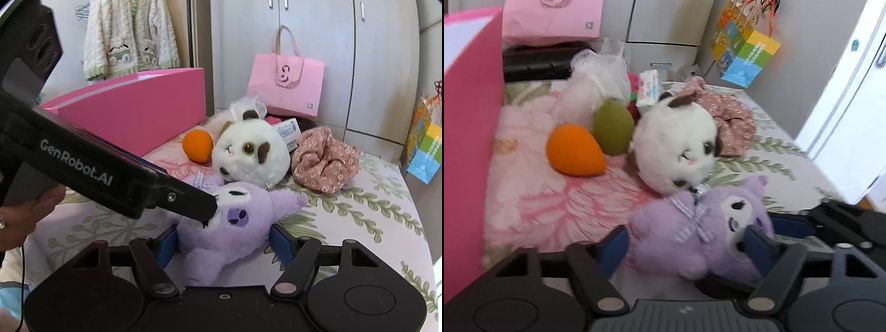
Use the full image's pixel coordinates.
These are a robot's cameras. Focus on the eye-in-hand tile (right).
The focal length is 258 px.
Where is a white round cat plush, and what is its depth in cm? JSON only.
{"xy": [678, 150], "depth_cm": 17.9}
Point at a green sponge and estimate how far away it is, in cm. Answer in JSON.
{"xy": [613, 128], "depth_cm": 21.7}
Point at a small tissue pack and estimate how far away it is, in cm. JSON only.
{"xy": [649, 88], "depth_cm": 26.1}
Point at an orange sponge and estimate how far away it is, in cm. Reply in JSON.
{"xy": [575, 150], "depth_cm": 18.7}
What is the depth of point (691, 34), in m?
1.018
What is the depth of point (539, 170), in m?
0.195
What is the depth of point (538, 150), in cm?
21.1
